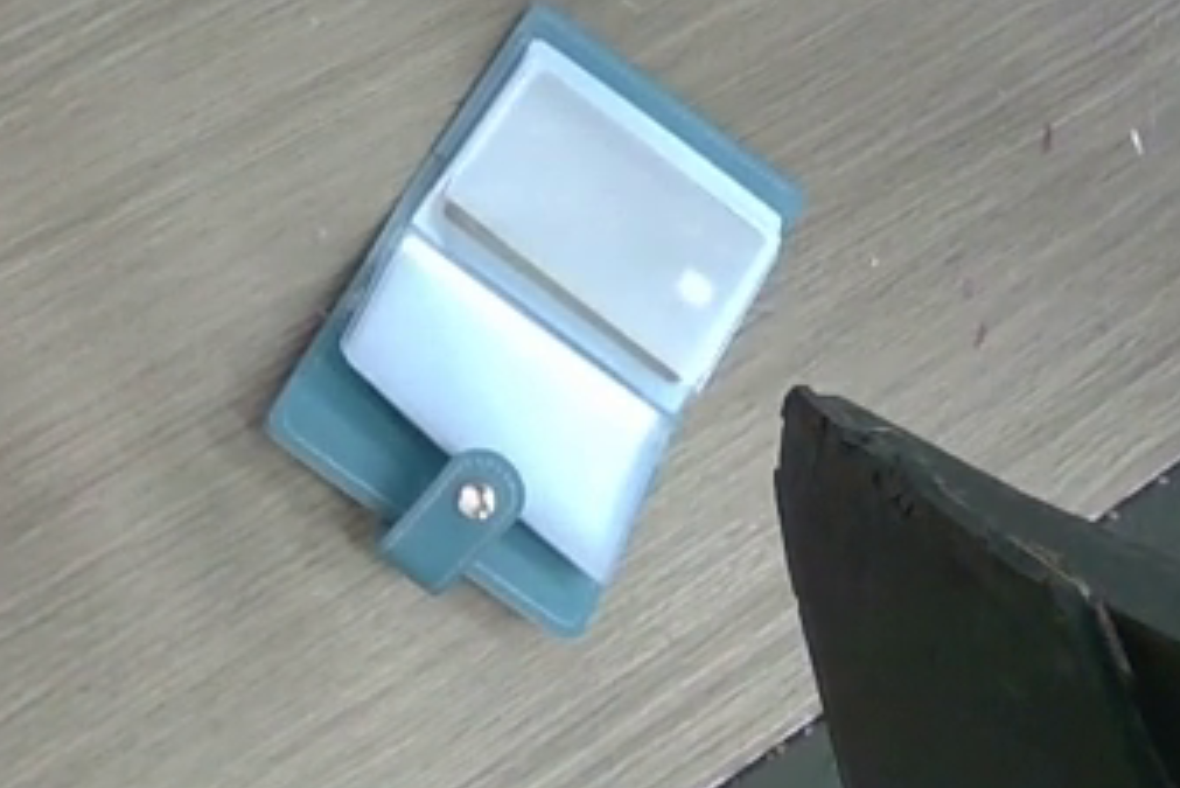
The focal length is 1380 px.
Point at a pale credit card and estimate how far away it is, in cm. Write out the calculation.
Position in the image: (611, 222)
Edges: (478, 131), (739, 320)
Size in the image = sqrt((739 - 478)^2 + (320 - 131)^2) = 322 px
Physical size ≈ 9.4 cm
Depth = focal length * physical size / size in the image = 1380 * 9.4 / 322 = 40.3 cm
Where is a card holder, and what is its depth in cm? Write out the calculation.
Position in the image: (544, 323)
Edges: (378, 229), (677, 418)
Size in the image = sqrt((677 - 378)^2 + (418 - 229)^2) = 354 px
Physical size ≈ 10.2 cm
Depth = focal length * physical size / size in the image = 1380 * 10.2 / 354 = 39.8 cm
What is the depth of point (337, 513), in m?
0.381
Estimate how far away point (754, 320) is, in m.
0.420
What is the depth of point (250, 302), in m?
0.384
